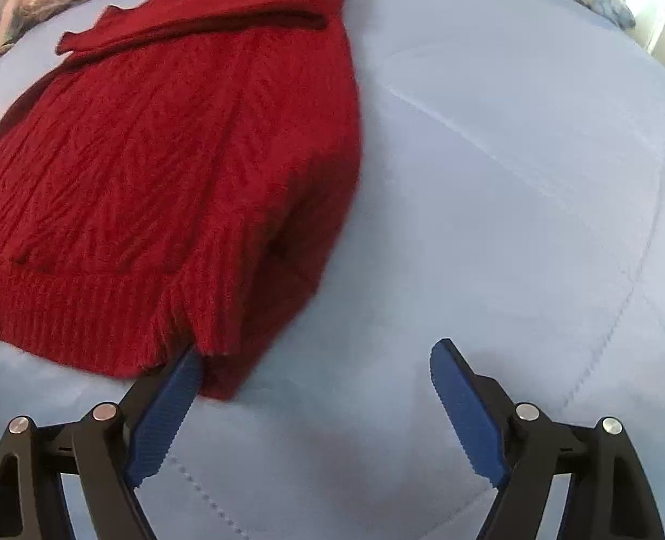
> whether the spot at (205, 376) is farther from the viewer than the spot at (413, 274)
No.
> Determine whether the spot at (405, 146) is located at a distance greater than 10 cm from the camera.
Yes.
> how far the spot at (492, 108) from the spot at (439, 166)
Approximately 9.5 cm.
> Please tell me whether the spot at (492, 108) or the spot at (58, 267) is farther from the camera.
The spot at (492, 108).
